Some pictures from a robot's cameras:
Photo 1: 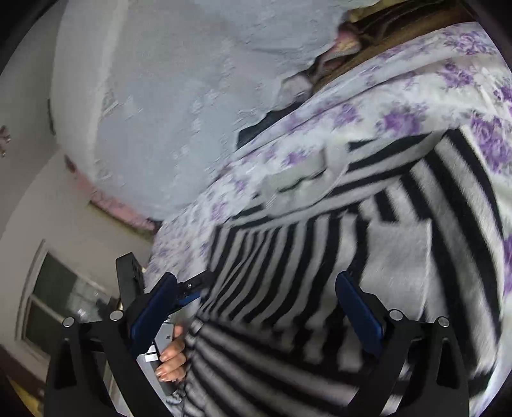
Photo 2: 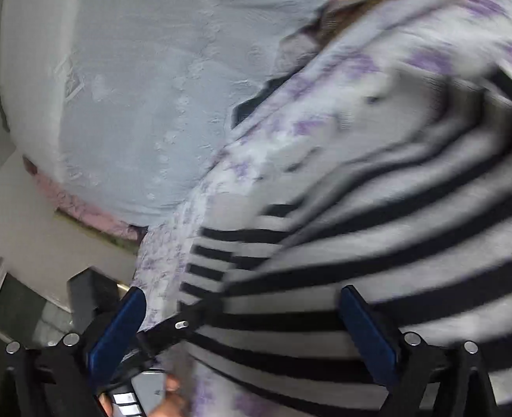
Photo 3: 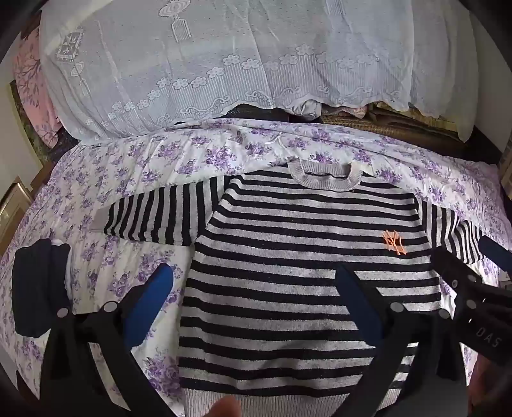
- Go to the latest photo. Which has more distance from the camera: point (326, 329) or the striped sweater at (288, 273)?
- the striped sweater at (288, 273)
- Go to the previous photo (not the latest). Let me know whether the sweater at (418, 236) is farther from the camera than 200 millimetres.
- no
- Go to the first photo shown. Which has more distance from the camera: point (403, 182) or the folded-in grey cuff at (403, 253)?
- point (403, 182)
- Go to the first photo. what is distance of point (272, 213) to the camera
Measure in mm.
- 279 millimetres
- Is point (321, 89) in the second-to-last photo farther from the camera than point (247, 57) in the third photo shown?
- no
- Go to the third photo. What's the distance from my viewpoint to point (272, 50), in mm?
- 426 millimetres
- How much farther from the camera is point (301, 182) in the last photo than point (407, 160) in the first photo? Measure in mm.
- 258 millimetres
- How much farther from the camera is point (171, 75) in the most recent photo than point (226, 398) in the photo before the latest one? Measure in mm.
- 318 millimetres
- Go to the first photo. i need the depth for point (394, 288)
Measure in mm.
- 93 millimetres
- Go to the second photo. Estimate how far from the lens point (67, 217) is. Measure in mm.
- 1460 millimetres
